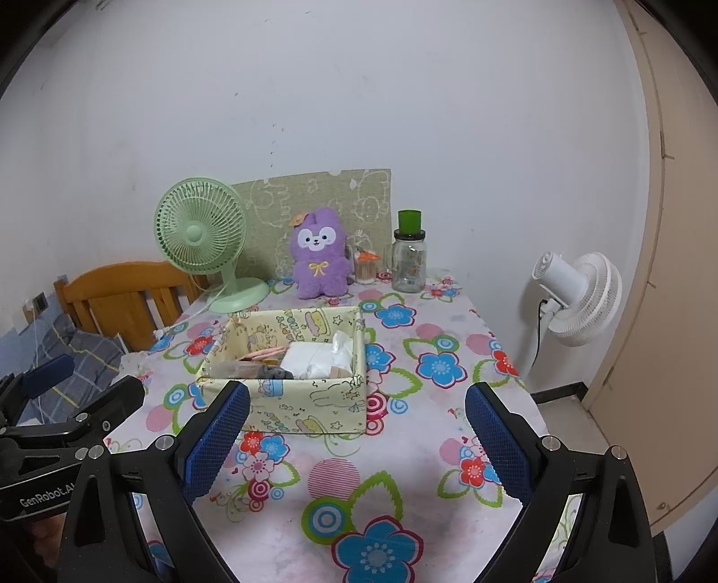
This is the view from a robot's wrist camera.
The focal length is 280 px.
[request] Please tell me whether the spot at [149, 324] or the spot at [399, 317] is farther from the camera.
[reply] the spot at [149, 324]
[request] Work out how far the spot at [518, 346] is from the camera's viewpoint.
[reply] about 893 mm
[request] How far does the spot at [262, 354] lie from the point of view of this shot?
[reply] about 356 mm
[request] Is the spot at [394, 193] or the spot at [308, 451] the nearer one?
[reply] the spot at [308, 451]
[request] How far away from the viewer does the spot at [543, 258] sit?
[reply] about 626 mm
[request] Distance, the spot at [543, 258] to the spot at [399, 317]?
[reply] about 462 mm
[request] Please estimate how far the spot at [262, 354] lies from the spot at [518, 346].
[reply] about 905 mm
